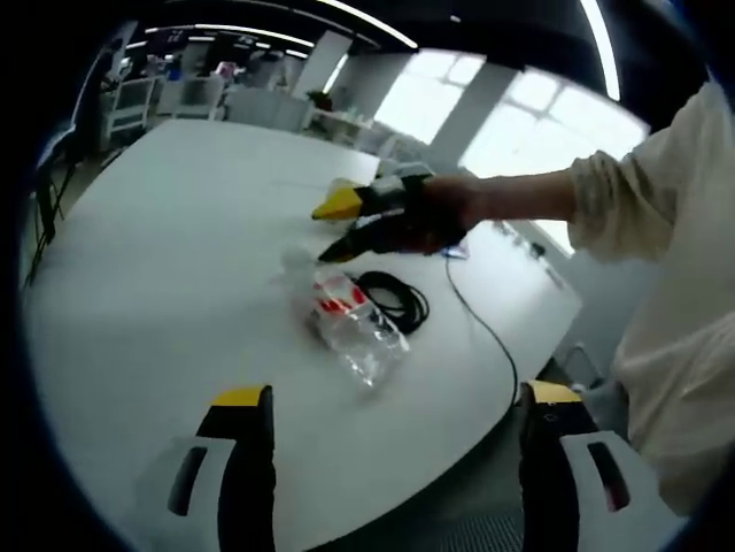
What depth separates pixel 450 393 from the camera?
0.26 meters

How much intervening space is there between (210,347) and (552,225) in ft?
8.40

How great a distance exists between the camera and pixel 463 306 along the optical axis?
1.423 ft

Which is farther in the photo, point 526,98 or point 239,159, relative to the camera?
point 526,98

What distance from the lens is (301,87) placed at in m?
3.72

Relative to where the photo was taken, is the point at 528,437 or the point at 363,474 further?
the point at 363,474

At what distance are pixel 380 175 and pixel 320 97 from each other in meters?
3.50

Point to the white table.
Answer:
(172, 253)

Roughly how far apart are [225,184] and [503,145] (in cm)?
281.9

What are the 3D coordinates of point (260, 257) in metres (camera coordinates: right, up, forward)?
(-0.166, 0.034, 0.278)

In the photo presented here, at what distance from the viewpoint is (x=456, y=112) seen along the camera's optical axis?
2.58 metres

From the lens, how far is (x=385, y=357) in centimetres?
22.6

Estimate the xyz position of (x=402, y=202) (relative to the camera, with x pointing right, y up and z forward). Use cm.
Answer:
(1.4, 9.0, 26.2)

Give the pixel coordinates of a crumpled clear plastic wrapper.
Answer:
(356, 334)

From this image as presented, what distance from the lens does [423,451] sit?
192 mm

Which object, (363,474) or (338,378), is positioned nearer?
(363,474)

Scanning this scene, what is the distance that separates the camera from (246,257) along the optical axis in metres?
0.27

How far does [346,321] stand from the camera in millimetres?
214

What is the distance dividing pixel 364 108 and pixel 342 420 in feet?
17.35

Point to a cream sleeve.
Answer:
(626, 190)

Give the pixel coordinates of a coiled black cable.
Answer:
[396, 299]
